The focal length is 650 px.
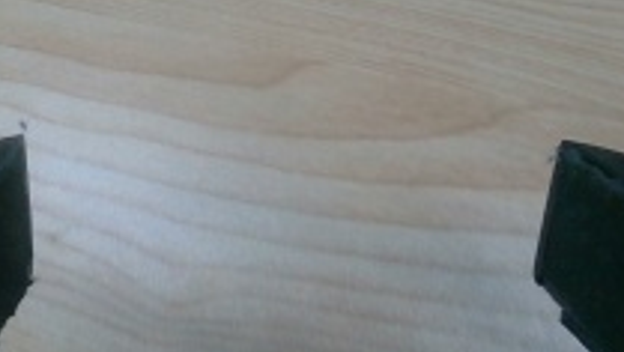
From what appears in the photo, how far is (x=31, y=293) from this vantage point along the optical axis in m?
0.136

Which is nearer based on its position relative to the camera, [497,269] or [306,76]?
[497,269]

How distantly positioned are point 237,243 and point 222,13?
0.075 meters

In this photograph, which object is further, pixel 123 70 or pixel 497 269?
pixel 123 70

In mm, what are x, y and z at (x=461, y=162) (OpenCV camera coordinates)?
(34, -3, 160)

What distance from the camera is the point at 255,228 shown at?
0.148 m

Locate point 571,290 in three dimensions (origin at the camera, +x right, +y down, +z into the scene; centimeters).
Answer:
(3.5, 1.6, 9.6)

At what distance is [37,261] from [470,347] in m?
0.094

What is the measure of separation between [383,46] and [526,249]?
66 millimetres

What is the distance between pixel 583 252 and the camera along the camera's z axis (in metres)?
0.093

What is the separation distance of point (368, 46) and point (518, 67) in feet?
0.127

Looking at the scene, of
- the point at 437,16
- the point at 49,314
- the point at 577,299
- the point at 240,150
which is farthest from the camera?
the point at 437,16

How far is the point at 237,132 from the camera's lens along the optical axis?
16.2 cm

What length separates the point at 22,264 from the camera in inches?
3.53

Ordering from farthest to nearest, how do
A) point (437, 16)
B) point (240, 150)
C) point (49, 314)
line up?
point (437, 16) > point (240, 150) > point (49, 314)

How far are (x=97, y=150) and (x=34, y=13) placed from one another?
5.9 cm

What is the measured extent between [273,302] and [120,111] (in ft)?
0.216

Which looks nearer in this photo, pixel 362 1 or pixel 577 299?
pixel 577 299

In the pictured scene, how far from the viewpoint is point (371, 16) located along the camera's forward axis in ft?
0.611

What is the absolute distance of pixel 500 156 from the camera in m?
0.161

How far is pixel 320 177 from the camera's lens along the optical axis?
15.6cm

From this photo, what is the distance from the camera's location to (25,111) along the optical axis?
0.537 feet

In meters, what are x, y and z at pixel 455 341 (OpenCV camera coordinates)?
(0.028, 0.033, 0.136)
